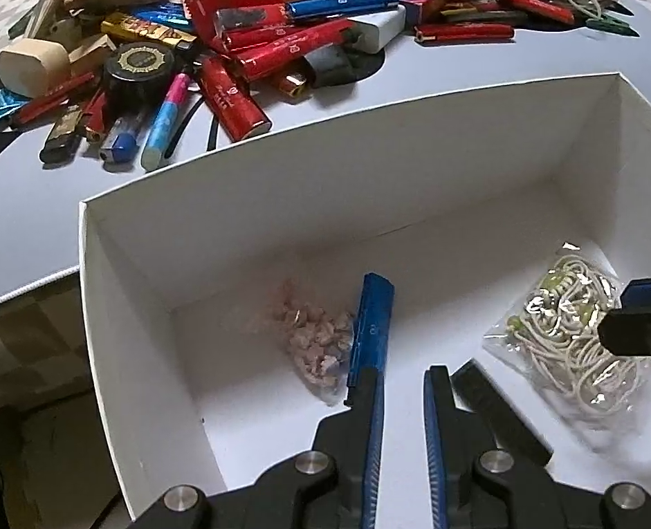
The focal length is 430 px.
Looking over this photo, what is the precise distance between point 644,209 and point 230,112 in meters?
0.264

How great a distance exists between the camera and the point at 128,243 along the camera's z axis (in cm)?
18.3

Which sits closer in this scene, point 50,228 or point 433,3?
point 50,228

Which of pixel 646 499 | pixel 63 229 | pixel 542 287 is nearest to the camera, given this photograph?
pixel 646 499

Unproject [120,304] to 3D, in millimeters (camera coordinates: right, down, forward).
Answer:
(-89, 16, 166)

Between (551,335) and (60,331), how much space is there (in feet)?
0.943

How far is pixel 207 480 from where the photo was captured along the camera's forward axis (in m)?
0.183

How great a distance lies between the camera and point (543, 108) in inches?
8.11

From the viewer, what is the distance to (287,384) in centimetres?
22.9

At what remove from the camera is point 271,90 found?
0.246 m

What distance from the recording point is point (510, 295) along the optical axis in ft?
0.815

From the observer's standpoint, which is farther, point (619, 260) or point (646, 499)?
point (619, 260)

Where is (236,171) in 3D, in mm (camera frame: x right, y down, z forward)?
(-38, -39, 175)

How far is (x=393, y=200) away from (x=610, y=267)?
0.175 meters

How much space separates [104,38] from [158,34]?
41 millimetres

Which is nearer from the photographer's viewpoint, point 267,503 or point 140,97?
point 267,503

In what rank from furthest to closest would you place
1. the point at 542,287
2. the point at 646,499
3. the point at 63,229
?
1. the point at 542,287
2. the point at 63,229
3. the point at 646,499

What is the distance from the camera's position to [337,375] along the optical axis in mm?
225

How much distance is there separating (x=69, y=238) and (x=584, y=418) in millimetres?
310

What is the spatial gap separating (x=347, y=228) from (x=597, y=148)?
18.0 cm

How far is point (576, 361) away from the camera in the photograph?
20.4 cm

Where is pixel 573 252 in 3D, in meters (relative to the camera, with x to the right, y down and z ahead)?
(0.173, -0.009, 0.261)

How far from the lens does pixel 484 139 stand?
216 mm
